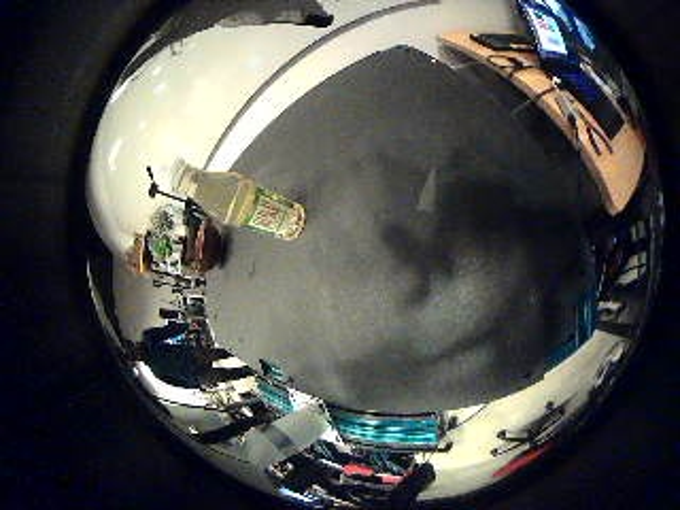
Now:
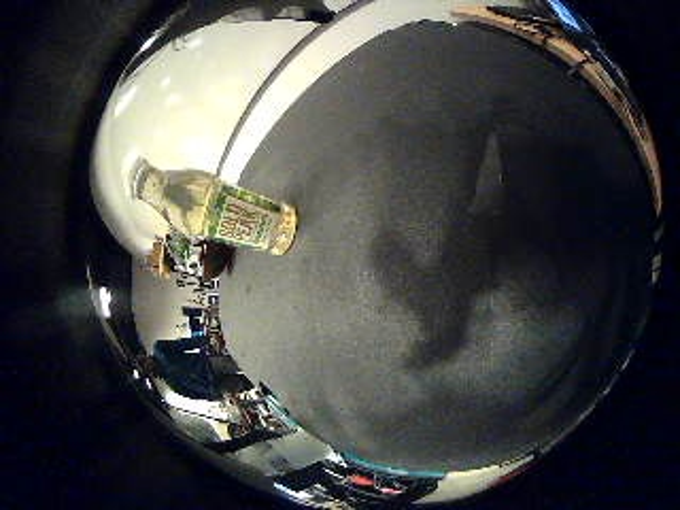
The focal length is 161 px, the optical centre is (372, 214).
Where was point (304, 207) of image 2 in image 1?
[309, 205]
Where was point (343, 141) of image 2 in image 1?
[339, 158]
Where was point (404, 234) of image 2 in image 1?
[381, 221]
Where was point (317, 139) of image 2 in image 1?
[316, 152]
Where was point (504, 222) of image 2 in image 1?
[434, 214]
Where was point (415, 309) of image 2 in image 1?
[388, 261]
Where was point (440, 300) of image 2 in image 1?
[401, 255]
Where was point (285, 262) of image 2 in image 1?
[294, 246]
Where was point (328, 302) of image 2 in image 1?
[333, 267]
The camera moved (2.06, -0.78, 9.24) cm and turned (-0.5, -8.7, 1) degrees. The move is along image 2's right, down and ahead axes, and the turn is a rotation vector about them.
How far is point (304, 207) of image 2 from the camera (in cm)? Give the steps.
In image 1: (309, 205)
Lens distortion: small
Without the rotation = (309, 205) rotated by (0.5, 8.7, -1) degrees = (336, 205)
Shift in x = 336 − 304 = 32 px
Pixels from centre = 336 − 372 = -36 px
Depth = (focal length × move right − pixels from centre × move ahead) ÷ shift = (161 × 2.06 − (-36) × 9.24) ÷ 32 = (331.66 − (-332.64)) ÷ 32 = 664.3 ÷ 32 = 20.8 cm
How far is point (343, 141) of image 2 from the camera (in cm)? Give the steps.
In image 1: (339, 158)
Lens distortion: small
Without the rotation = (339, 158) rotated by (0.5, 8.7, -1) degrees = (363, 158)
Shift in x = 363 − 343 = 20 px
Pixels from centre = 363 − 372 = -9 px
Depth = (focal length × move right − pixels from centre × move ahead) ÷ shift = (161 × 2.06 − (-9) × 9.24) ÷ 20 = (331.66 − (-83.16)) ÷ 20 = 414.82 ÷ 20 = 20.7 cm
